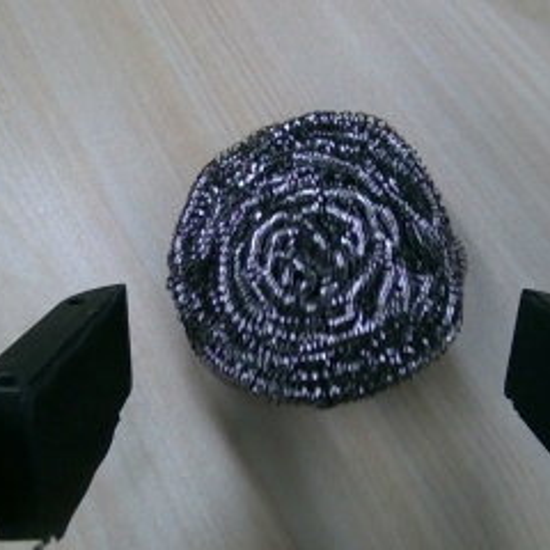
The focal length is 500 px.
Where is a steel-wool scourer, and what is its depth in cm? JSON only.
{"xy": [312, 255], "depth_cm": 9.1}
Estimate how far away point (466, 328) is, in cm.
12.5
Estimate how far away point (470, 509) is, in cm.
12.0
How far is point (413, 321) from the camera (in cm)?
9.1
